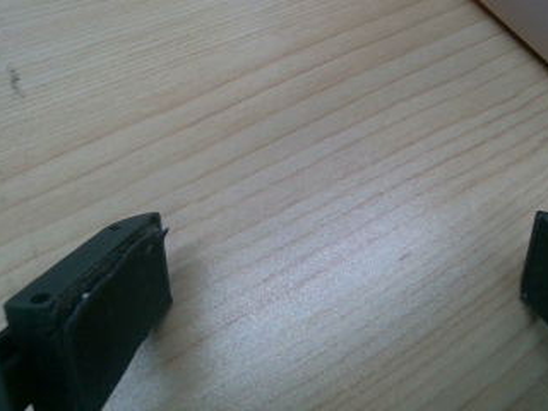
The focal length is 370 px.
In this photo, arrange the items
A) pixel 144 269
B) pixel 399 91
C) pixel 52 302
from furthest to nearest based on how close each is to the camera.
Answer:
1. pixel 399 91
2. pixel 144 269
3. pixel 52 302

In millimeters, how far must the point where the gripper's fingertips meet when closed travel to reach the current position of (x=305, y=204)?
12

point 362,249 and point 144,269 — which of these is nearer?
point 144,269

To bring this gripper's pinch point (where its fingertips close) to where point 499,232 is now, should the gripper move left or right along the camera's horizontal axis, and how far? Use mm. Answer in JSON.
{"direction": "right", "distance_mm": 48}

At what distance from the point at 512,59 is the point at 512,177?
5.2cm

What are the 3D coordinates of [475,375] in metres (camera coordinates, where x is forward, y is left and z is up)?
(0.090, -0.051, -0.043)

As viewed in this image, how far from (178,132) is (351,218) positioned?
6.5 centimetres

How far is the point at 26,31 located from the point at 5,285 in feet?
0.342

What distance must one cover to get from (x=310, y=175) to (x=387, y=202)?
0.084 feet

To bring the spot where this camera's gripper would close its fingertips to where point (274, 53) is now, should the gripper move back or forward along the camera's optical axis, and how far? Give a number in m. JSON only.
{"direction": "forward", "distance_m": 0.029}

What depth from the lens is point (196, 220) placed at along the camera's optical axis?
0.115 m

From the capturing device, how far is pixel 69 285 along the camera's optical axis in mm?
63

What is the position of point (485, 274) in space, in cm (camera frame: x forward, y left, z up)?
(10.0, -6.0, -2.0)

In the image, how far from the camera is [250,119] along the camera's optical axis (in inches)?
5.08

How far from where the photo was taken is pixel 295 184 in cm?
11.7

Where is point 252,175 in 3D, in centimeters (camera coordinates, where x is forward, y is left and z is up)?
(12.0, 0.7, 1.0)

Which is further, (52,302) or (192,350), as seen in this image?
(192,350)

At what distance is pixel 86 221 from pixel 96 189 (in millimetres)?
11

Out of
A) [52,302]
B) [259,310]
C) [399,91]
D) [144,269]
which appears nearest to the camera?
[52,302]

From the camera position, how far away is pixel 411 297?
0.327 feet

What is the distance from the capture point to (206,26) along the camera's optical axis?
0.492 ft

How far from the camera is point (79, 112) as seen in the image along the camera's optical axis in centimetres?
13.5

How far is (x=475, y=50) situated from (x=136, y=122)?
0.128 metres

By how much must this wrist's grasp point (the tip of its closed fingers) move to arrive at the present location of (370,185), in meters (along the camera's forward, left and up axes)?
(0.003, -0.012, 0.014)

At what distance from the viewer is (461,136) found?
0.120 meters

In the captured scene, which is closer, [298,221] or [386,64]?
[298,221]

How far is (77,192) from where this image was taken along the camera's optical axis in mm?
122
